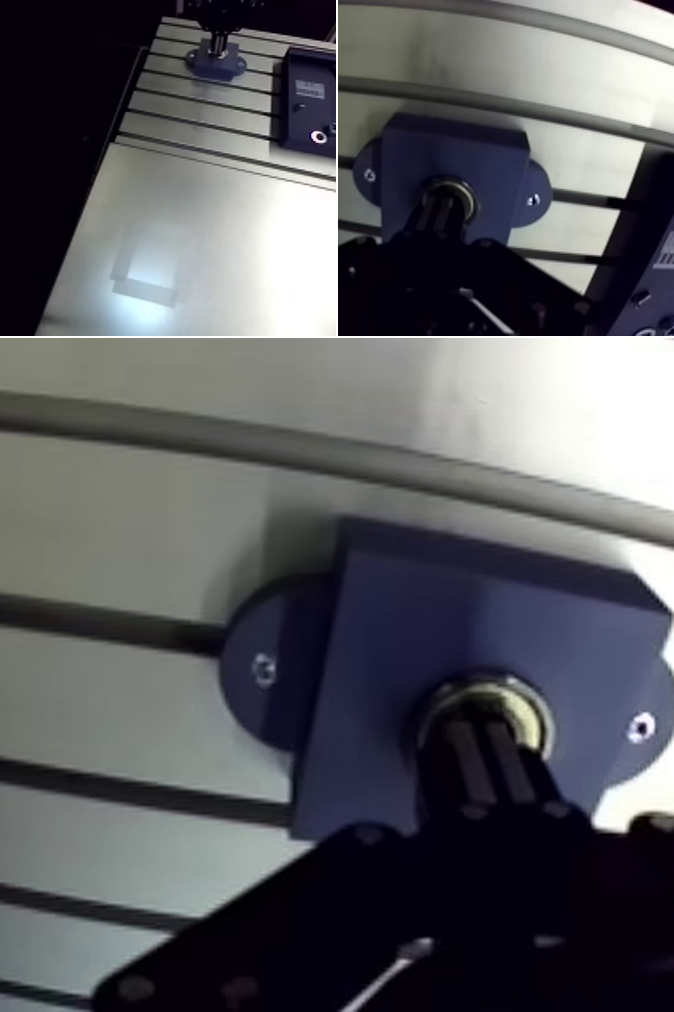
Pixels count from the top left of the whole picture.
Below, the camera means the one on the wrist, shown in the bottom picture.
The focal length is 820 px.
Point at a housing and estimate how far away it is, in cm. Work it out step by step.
Position in the image: (371, 662)
Edges: (222, 691), (664, 646)
Size in pixels = √((664 − 222)² + (691 − 646)²) = 444 px
Actual size ≈ 10.3 cm
Depth = focal length × actual size / size in pixels = 820 × 10.3 / 444 = 19.0 cm
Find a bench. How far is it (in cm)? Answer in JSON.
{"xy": [115, 524], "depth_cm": 18.3}
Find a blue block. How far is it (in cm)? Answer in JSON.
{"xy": [477, 640], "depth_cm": 17.1}
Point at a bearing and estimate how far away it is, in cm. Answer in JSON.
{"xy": [498, 690], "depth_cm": 17.3}
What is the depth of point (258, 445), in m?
0.181
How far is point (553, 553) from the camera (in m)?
0.190
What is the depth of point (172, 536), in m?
0.185
